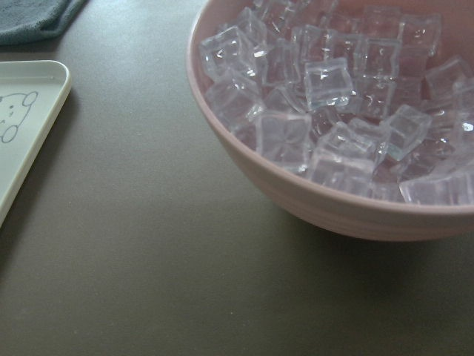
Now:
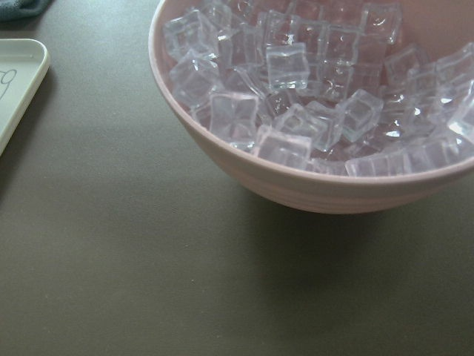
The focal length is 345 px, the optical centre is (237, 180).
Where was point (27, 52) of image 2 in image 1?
[48, 73]
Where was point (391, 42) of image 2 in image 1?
[431, 54]
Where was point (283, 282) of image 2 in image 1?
[330, 315]
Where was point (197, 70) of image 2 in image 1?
[238, 89]
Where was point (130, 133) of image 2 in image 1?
[157, 155]
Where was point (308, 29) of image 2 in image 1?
[346, 43]
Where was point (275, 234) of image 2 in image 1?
[318, 261]
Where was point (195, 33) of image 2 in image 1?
[234, 51]
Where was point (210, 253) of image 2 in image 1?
[249, 282]
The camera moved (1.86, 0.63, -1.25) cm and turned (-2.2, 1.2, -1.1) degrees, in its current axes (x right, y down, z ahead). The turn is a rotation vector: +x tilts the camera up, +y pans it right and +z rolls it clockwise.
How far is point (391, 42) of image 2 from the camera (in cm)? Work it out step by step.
Same point in image 1: (431, 54)
Lens distortion: small
With the camera's turn undone = (431, 54) rotated by (2.2, -1.2, 1.1) degrees = (427, 44)
Shift in x = 427 - 391 = 36 px
Pixels from centre = 427 - 237 = 190 px
Depth = (focal length · move right - pixels from centre · move ahead) / shift = (345 · 1.86 - 190 · (-1.25)) / 36 = (641.7 - (-237.5)) / 36 = 879.2 / 36 = 24.4 cm
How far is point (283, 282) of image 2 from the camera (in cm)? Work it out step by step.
Same point in image 1: (330, 315)
Lens distortion: small
With the camera's turn undone = (330, 315) rotated by (2.2, -1.2, 1.1) degrees = (319, 301)
Shift in x = 319 - 283 = 36 px
Pixels from centre = 319 - 237 = 82 px
Depth = (focal length · move right - pixels from centre · move ahead) / shift = (345 · 1.86 - 82 · (-1.25)) / 36 = (641.7 - (-102.5)) / 36 = 744.2 / 36 = 20.7 cm
